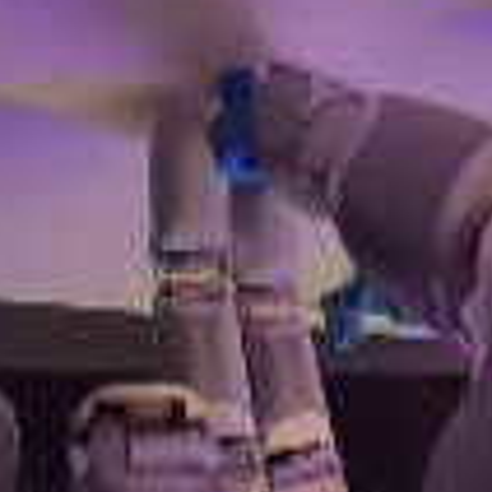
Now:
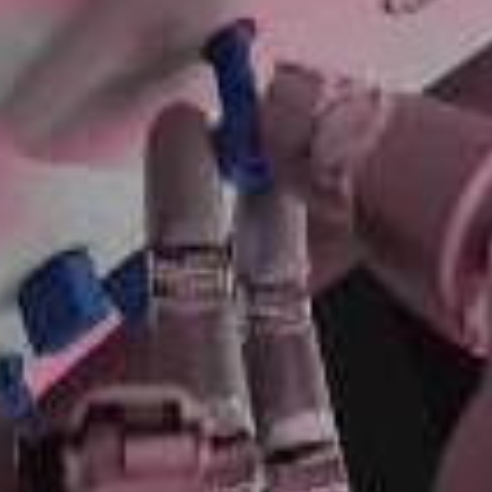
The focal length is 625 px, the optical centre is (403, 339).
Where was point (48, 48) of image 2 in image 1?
out of view
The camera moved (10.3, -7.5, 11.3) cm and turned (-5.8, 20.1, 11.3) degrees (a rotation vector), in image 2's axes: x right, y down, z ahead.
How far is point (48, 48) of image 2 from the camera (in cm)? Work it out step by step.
In image 1: out of view, so can't triangulate
Depth ~ 9.4 cm
